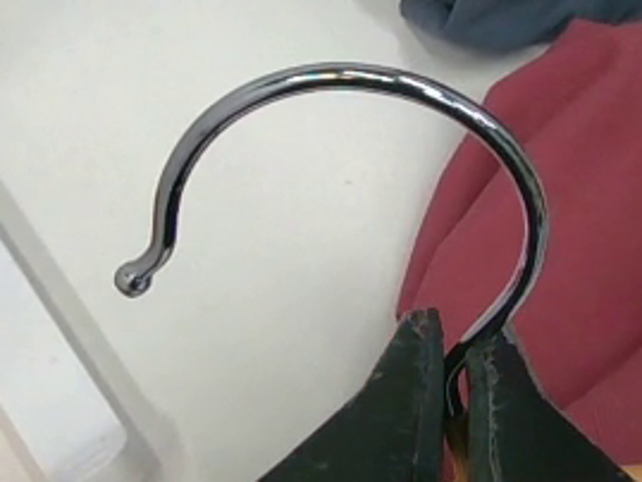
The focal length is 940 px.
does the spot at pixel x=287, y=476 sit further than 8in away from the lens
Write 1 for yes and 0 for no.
0
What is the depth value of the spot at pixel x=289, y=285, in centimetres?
Looks like 35.6cm.
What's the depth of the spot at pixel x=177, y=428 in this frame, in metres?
About 0.338m from the camera.
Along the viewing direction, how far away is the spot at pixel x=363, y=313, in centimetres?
34.7cm or so.
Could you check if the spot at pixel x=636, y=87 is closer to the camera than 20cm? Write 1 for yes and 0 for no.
0
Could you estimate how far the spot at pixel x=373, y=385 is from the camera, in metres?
Its depth is about 0.114m.
